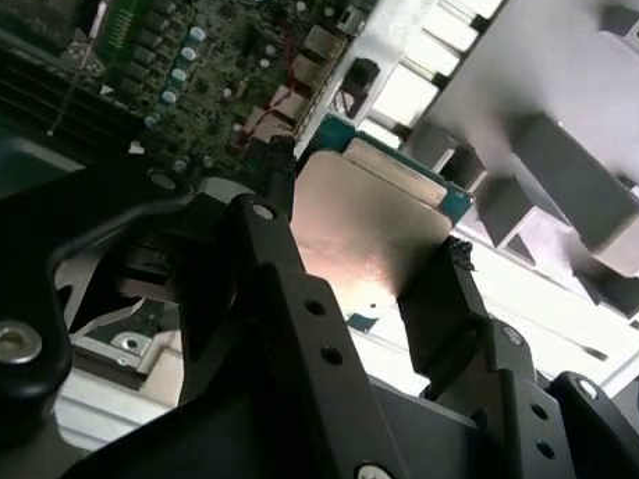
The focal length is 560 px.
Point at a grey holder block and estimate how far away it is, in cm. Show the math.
Pixel: (621, 231)
Edge pixels: (567, 219), (608, 173)
Span in pixels = √((608 − 567)² + (219 − 173)²) = 62 px
Physical span ≈ 2.9 cm
Depth = focal length × physical span ÷ span in pixels = 560 × 2.9 ÷ 62 = 26.2 cm
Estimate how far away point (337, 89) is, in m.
0.183
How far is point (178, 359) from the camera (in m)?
0.245
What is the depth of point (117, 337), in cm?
24.2
